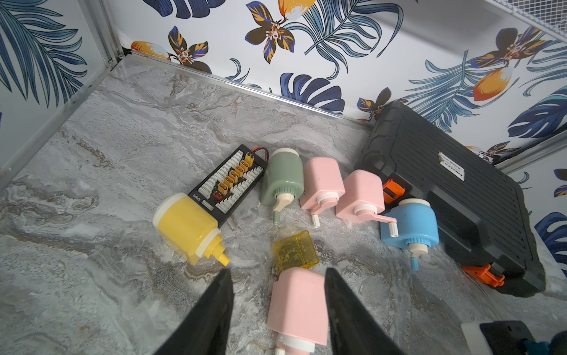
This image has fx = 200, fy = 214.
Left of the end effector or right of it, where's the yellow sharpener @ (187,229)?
left
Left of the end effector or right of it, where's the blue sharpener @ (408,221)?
right
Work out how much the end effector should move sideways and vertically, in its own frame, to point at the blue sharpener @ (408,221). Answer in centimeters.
21.7 right and 13.7 down
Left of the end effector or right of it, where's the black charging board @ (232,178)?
left
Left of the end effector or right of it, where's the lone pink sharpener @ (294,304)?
right
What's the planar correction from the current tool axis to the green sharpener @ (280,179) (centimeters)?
0.1 right and 5.8 down
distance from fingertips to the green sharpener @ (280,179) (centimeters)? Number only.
19.8
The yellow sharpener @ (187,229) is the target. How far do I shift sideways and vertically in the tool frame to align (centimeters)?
10.3 left and 6.8 down
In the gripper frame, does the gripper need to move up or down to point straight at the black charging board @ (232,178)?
down
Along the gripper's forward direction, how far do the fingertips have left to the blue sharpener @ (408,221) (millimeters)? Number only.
197
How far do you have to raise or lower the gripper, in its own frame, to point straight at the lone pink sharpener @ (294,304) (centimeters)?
13.4 down
